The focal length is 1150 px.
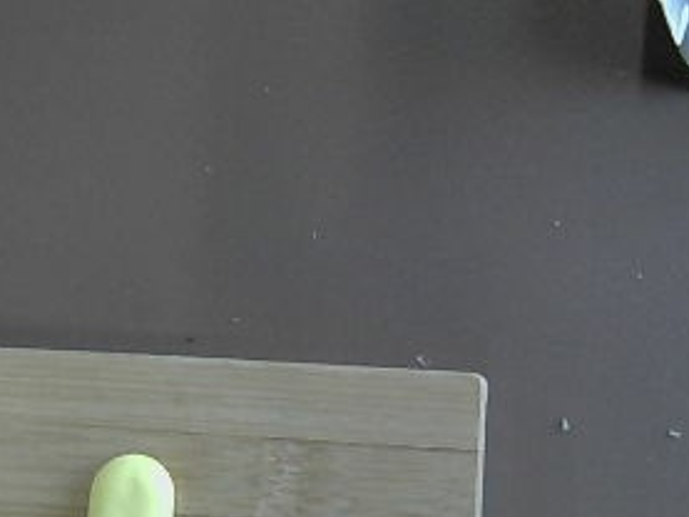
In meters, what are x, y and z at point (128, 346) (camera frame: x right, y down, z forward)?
(-0.062, 0.025, 0.328)

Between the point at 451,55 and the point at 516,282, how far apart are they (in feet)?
0.217

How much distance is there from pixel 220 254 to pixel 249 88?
0.159 feet

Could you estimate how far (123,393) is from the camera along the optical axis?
0.310 meters

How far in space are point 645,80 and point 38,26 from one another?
0.573 ft

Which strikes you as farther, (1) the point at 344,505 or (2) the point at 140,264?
(2) the point at 140,264

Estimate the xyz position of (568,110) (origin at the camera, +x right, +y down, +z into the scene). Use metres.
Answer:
(0.062, -0.041, 0.320)

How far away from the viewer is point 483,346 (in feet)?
1.037

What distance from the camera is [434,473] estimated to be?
29.8 centimetres

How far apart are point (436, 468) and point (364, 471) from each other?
0.062ft

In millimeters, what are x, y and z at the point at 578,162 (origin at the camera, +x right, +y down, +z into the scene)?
(64, -26, 318)

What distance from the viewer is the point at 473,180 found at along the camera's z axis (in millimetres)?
321

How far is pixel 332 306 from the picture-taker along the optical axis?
1.057ft

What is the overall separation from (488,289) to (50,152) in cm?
13.3

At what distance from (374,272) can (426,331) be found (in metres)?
0.022

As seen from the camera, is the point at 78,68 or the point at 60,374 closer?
the point at 60,374

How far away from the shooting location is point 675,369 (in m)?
0.309

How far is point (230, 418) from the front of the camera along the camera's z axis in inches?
12.03

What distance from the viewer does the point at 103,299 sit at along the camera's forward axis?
1.084ft

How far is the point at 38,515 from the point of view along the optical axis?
30.8cm
